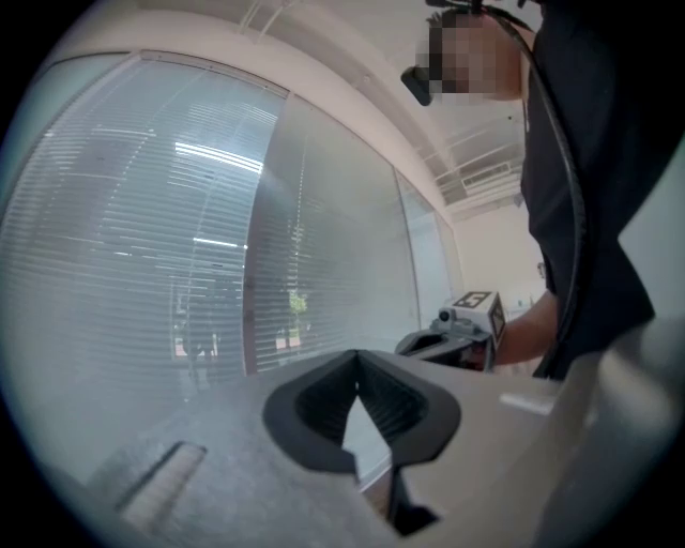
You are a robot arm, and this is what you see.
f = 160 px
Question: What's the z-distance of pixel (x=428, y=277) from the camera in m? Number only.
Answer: 1.26

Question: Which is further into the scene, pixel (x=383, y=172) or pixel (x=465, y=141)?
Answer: pixel (x=465, y=141)

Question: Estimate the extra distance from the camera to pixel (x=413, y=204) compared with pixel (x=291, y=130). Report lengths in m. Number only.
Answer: 0.77

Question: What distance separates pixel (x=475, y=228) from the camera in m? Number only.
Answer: 2.46

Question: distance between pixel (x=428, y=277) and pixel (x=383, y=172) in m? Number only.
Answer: 0.93

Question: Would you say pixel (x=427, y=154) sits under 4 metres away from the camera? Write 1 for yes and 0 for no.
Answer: 1

